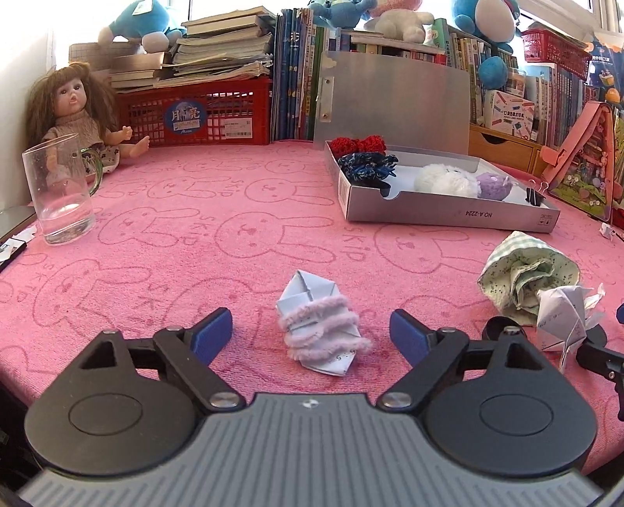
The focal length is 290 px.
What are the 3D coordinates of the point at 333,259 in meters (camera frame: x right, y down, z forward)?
(0.016, 0.011, 0.224)

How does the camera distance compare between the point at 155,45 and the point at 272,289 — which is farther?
the point at 155,45

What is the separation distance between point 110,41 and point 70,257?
56.8cm

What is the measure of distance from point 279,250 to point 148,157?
43.6 centimetres

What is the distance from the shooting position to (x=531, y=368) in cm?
6.9

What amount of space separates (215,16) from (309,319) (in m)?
0.598

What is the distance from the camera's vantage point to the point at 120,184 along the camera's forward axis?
0.358 metres

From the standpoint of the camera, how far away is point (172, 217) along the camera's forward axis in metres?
0.272

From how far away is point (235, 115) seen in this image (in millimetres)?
541

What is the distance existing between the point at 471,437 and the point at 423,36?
27.18 inches

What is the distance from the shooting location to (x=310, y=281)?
164 millimetres

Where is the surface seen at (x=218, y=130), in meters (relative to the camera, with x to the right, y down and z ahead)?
(-0.195, -0.241, 0.558)

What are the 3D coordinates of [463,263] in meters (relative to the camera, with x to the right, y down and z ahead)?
(0.130, 0.015, 0.228)

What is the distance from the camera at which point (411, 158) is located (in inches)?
18.31

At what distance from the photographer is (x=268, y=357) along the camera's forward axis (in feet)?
0.475

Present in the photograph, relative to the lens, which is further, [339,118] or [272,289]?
[339,118]

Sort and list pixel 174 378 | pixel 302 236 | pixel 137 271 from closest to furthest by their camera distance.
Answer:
pixel 174 378 → pixel 137 271 → pixel 302 236

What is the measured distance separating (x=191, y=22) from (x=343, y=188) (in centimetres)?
51.8

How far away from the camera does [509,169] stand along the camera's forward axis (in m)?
0.531

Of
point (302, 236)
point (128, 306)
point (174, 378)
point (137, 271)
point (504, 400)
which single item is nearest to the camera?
point (504, 400)

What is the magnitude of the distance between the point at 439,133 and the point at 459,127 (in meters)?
0.048

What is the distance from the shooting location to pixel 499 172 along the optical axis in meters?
0.416
